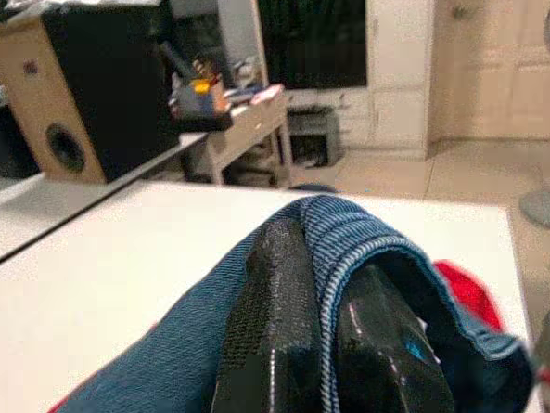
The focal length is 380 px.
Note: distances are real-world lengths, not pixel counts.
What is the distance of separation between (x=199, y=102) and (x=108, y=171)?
16.00 inches

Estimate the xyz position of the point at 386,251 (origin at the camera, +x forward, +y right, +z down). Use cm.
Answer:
(7.3, 2.2, 0.9)

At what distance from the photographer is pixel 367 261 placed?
2.76 inches

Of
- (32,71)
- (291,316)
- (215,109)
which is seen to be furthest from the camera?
(215,109)

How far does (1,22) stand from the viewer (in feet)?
2.572

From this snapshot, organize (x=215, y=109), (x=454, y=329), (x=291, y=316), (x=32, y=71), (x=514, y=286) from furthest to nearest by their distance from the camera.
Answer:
(x=215, y=109)
(x=32, y=71)
(x=514, y=286)
(x=454, y=329)
(x=291, y=316)

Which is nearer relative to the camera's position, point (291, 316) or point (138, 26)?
point (291, 316)

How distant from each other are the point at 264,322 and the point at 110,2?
98.1 cm

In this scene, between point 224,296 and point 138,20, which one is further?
point 138,20

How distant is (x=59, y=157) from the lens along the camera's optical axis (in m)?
0.865

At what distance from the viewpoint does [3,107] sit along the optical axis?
90.3 cm

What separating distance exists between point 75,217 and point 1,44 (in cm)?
41.3

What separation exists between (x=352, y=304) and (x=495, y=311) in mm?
356

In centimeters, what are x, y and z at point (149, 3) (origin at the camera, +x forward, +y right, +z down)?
(90.5, -30.3, -49.1)

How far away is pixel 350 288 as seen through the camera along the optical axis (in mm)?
64

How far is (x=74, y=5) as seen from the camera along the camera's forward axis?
0.778 meters

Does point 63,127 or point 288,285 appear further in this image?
point 63,127

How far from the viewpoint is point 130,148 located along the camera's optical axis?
2.877ft

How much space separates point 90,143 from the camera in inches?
31.34

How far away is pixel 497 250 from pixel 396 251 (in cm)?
46.6

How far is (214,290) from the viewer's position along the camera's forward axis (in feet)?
0.314

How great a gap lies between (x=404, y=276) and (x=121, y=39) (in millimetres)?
933

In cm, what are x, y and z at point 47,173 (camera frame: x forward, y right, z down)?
(91.9, -55.7, -8.2)
